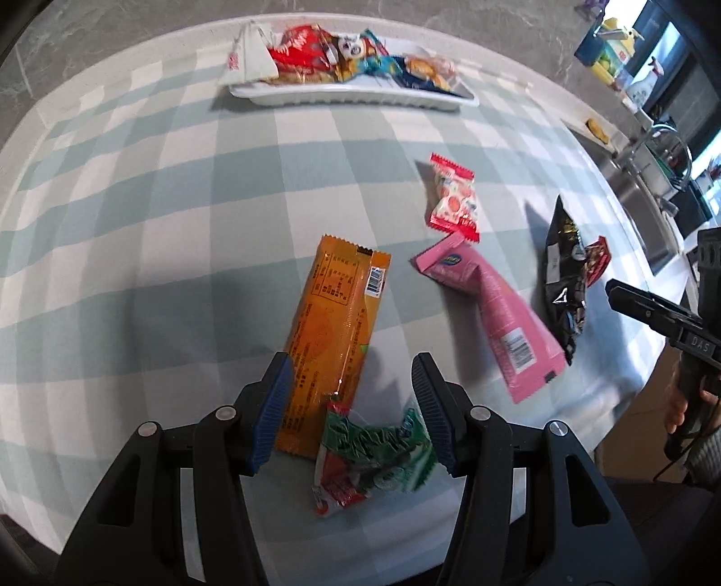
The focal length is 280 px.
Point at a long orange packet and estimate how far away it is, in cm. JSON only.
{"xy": [336, 325], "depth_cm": 15.4}
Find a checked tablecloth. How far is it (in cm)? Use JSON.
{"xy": [135, 203], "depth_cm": 16.2}
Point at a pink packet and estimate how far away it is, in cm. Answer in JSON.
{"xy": [491, 311], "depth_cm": 14.8}
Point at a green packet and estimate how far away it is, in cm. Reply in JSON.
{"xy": [374, 455], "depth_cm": 11.4}
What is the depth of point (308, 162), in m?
0.20
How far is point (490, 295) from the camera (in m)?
0.15
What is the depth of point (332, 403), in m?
0.14
